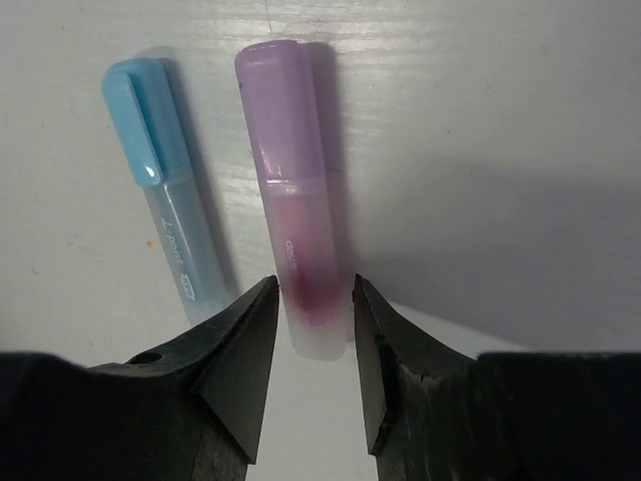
<question>In a mirror-image copy of this photo, is the blue pen @ (170, 200) to the left or right of the pink pen @ (290, 200)?</question>
<answer>right</answer>
<question>A horizontal scan of the image sees the blue pen @ (170, 200) before the pink pen @ (290, 200). At which edge, right or left, does the scan finish?</question>
<answer>right</answer>
